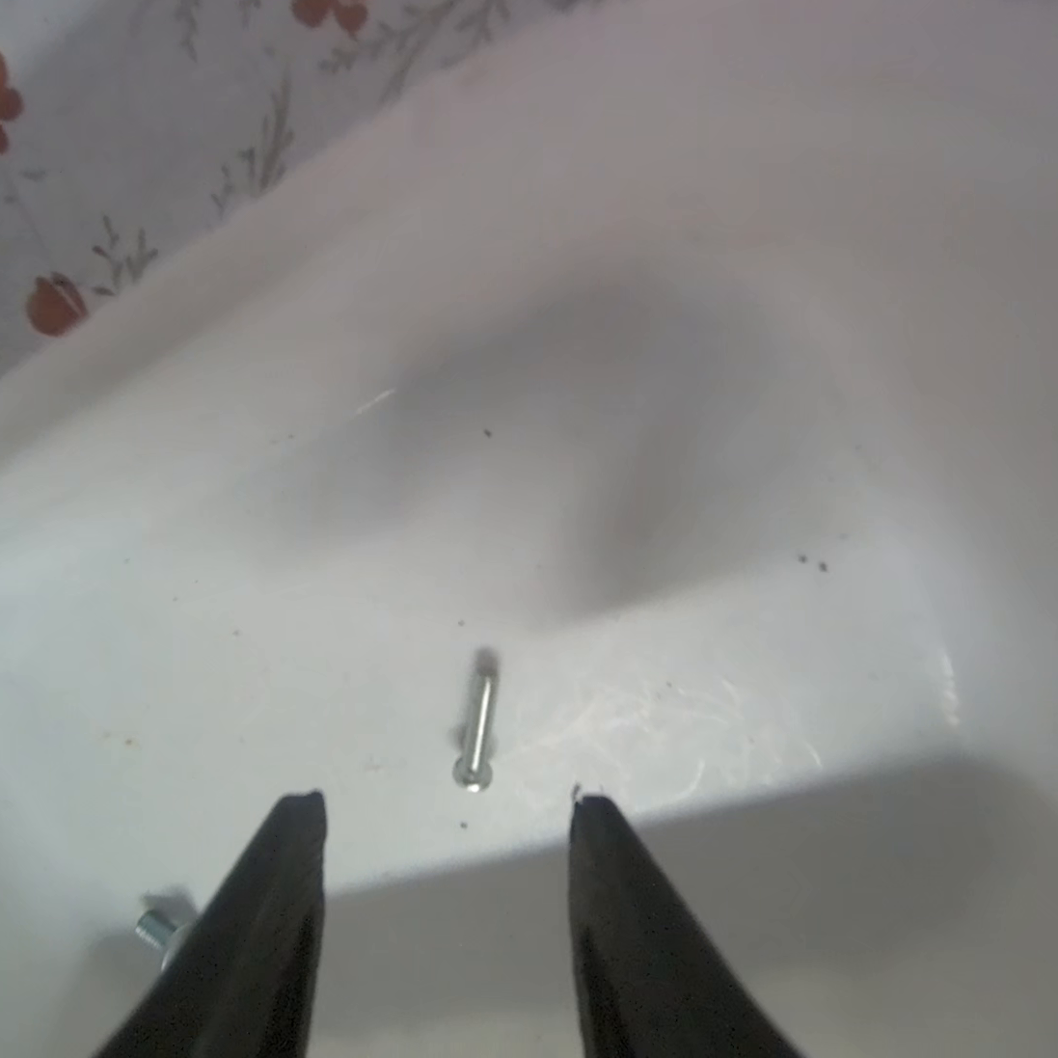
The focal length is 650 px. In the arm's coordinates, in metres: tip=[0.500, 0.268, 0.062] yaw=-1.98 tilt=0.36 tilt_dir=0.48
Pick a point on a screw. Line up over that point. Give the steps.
Screw: pixel (473, 774)
Going straight down, the gripper lands at: (494, 705)
Offset right in the image ≈ -0.004 m
Offset up in the image ≈ -0.016 m
Image right, in the arm's axes = (cos(yaw), sin(yaw)) = (cos(-1.98), sin(-1.98)) = (-0.398, -0.917)
Image up, in the arm's axes = (-sin(yaw), cos(yaw)) = (0.917, -0.398)
Move = offset right · image right + offset up · image up = -0.004 · (-0.398, -0.917) + (-0.016) · (0.917, -0.398) = (-0.013, 0.010) m
Target = tip + move = (0.500, 0.268) + (-0.013, 0.010) = (0.487, 0.278) m
Distance to move = √((-0.013)² + 0.010²) = 0.016 m
Lined up to begin with (within 0.02 m)? 0.016 < 0.02, so yes
